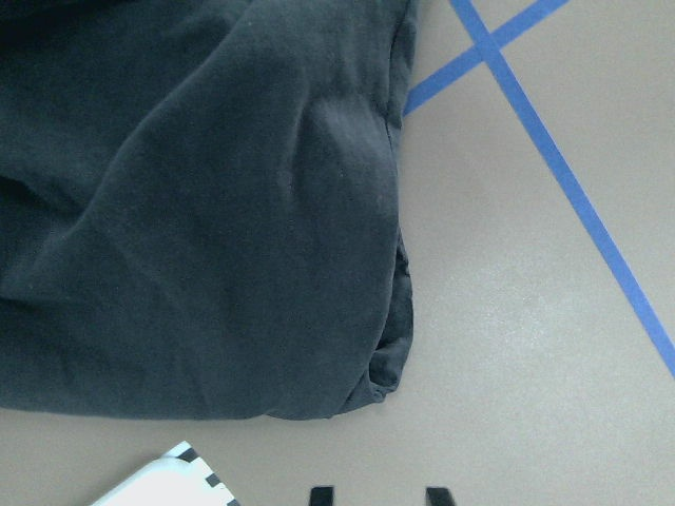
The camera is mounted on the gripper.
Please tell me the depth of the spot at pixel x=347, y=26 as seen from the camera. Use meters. 0.23 meters
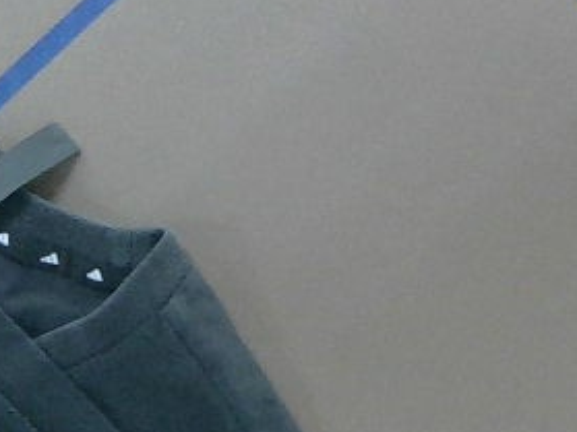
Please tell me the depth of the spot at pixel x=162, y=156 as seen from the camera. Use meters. 0.36 meters
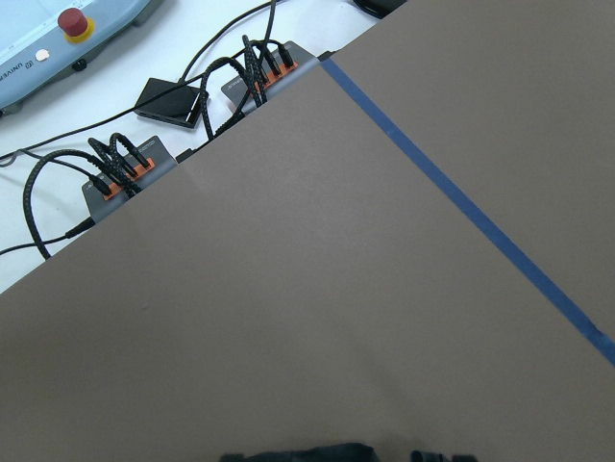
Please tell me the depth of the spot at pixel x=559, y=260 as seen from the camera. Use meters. 0.28 meters
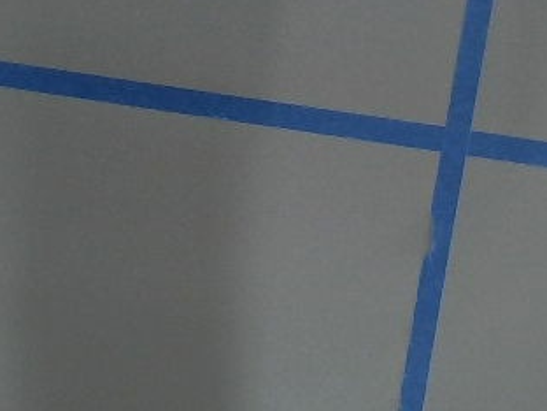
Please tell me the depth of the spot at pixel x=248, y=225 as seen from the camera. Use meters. 0.32 meters
